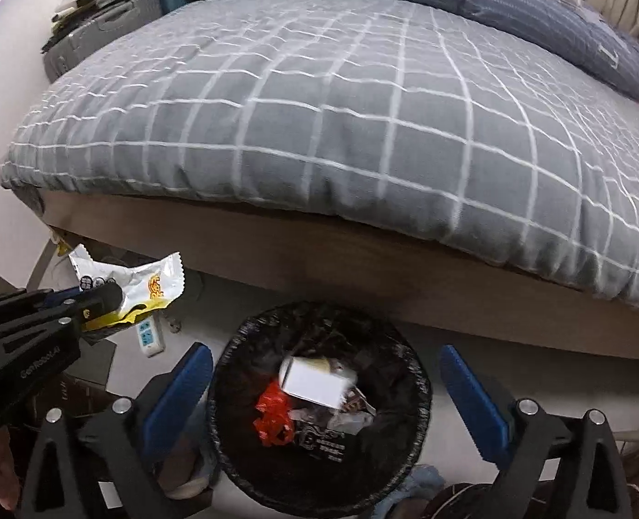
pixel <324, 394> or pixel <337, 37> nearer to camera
Pixel <337, 37>

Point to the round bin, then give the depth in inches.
<413, 410>, 12.1 in

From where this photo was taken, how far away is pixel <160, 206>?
10.6 in

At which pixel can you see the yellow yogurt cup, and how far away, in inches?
Yellow yogurt cup not found

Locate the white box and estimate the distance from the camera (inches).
<314, 380>, 17.3 in

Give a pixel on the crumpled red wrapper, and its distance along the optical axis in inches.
<273, 417>, 16.9 in

